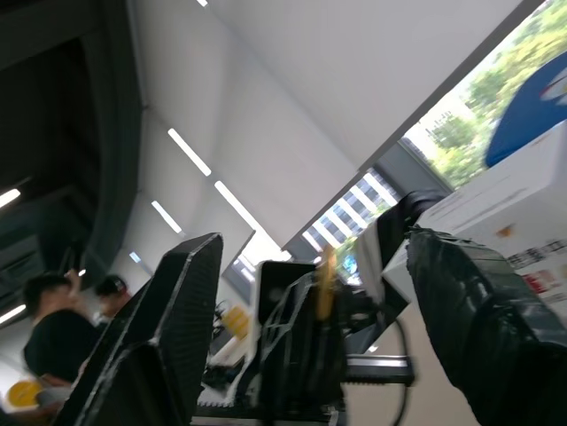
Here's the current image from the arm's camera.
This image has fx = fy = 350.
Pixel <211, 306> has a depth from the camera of 3.4 inches.
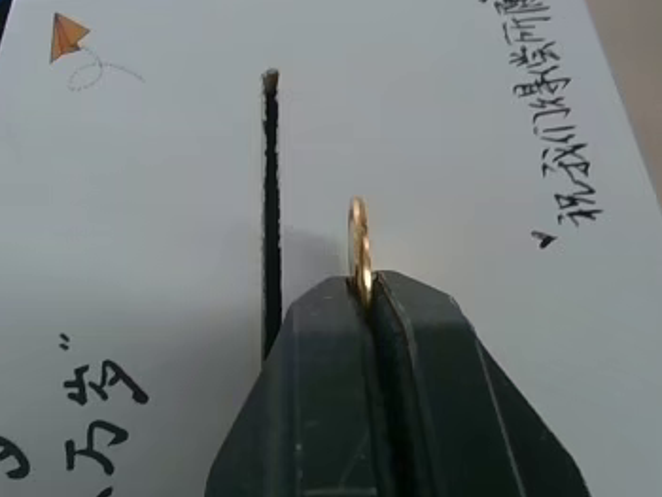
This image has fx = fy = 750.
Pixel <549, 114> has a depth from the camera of 5.1 inches.
